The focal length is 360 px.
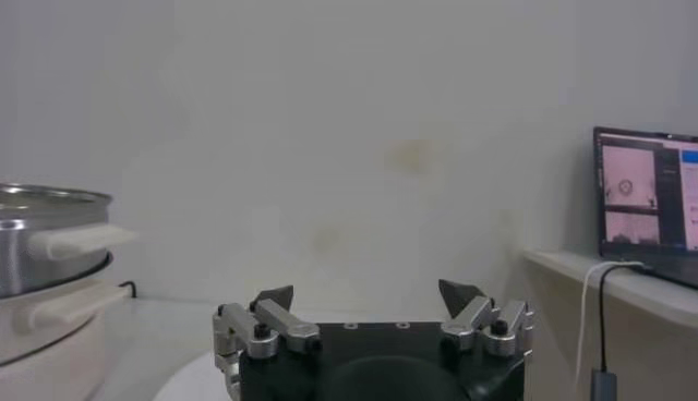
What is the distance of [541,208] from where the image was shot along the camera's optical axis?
72.3 centimetres

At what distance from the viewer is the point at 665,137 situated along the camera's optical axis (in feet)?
2.316

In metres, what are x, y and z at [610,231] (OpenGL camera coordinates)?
(0.479, -0.045, -0.659)

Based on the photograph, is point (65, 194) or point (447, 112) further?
point (447, 112)

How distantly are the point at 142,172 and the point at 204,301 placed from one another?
0.273 m

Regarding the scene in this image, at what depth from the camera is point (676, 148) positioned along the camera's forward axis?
705 mm

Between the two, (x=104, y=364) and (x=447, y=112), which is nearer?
(x=104, y=364)

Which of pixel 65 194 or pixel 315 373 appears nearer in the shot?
pixel 315 373

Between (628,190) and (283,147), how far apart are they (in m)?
0.665

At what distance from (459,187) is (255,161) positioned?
397mm

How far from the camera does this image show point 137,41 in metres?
0.657

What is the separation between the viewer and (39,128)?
67.3cm

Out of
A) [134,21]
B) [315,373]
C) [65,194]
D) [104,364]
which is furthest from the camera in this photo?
[134,21]

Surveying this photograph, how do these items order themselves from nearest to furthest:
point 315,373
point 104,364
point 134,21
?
point 315,373, point 104,364, point 134,21

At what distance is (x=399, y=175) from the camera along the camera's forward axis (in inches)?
27.42

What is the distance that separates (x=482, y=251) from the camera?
0.723m

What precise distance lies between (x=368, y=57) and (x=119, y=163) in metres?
0.511

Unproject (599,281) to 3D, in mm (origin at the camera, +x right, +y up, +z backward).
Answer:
(350, -106, -504)

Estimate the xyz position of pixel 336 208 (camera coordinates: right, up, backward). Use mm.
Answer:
(-29, -3, -694)

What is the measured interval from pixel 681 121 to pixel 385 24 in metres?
0.635

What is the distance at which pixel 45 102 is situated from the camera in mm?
672

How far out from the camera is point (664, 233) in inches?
26.37

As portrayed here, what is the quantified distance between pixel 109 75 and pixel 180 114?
0.501ft
